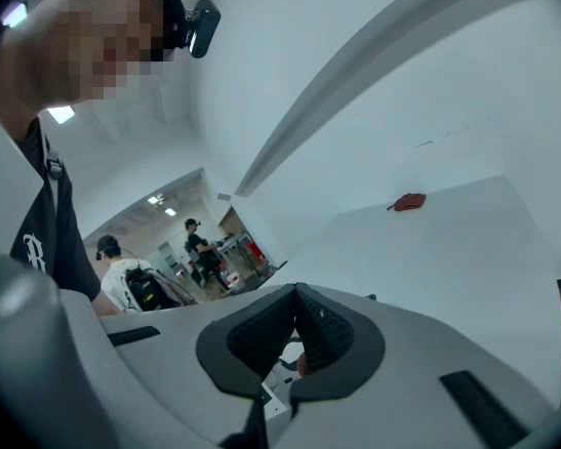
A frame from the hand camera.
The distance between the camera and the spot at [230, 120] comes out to 108.3 centimetres.
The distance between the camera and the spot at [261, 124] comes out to 82.7 centimetres.
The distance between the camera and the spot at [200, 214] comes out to 490.7 centimetres.
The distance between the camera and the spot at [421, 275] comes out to 29.1 centimetres.
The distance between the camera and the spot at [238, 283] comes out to 203.1 centimetres.
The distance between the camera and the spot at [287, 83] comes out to 52.6 centimetres.
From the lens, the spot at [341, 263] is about 57.2 centimetres away.
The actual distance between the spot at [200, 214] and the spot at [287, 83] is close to 515.8 centimetres.
